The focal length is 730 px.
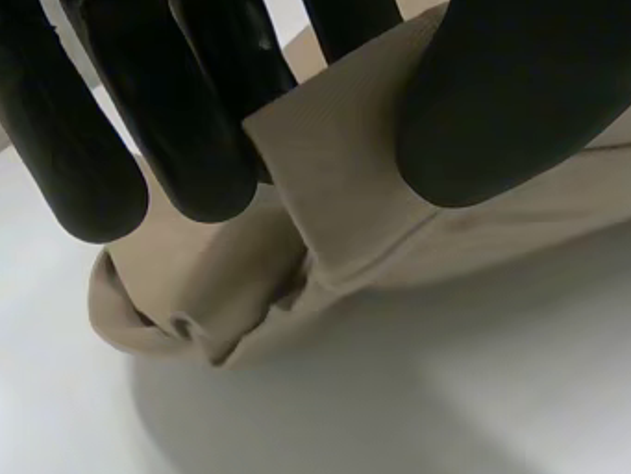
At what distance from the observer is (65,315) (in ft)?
1.142

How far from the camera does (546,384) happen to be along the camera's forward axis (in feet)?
0.648

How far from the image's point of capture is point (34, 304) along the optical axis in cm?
37.1

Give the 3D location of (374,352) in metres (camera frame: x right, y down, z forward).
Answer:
(0.019, 0.037, 0.235)

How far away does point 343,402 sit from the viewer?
0.741 ft

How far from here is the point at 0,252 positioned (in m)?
0.444

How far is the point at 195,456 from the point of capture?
23.7 centimetres

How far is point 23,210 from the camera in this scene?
487 mm

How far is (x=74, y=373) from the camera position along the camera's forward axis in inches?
12.08

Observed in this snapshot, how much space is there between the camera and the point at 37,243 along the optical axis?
0.429 m

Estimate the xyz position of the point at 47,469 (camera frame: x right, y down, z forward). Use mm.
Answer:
(-100, 86, 266)
